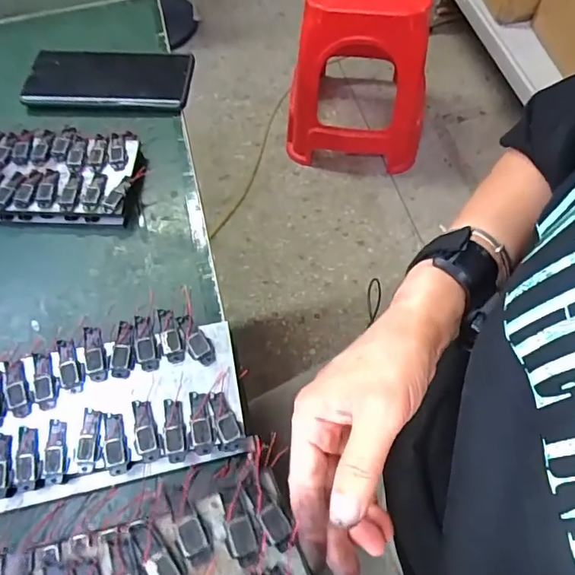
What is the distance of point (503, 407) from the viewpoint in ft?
0.76

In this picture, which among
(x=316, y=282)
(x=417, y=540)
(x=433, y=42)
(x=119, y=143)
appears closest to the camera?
(x=417, y=540)

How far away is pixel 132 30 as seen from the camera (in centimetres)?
57.9

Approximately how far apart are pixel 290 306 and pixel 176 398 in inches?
32.75

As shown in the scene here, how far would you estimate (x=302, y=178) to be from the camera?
4.205 ft

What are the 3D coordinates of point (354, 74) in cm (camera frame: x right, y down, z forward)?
(20.8, -65.8, 148.4)

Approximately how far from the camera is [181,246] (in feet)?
1.31

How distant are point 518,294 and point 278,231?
1.04 metres

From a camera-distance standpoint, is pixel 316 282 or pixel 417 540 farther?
pixel 316 282

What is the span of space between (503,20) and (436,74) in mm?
247

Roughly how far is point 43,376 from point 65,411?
29 millimetres

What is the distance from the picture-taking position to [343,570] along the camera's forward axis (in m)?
0.25

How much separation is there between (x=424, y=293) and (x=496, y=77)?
1.44 m

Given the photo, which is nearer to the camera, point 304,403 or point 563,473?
point 563,473

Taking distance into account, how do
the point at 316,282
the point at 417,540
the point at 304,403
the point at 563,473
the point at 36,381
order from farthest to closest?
1. the point at 316,282
2. the point at 417,540
3. the point at 36,381
4. the point at 304,403
5. the point at 563,473

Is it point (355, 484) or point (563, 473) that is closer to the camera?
point (563, 473)

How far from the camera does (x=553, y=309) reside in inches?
8.24

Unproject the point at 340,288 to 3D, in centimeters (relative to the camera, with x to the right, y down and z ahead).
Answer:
(12.9, 0.3, 117.3)

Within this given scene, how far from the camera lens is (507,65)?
135.8cm

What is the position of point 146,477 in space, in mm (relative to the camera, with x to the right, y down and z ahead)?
(-94, 126, 318)

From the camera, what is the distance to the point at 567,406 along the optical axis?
20.0 centimetres

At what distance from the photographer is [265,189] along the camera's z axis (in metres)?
1.28

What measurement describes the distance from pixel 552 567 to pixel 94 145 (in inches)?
17.18
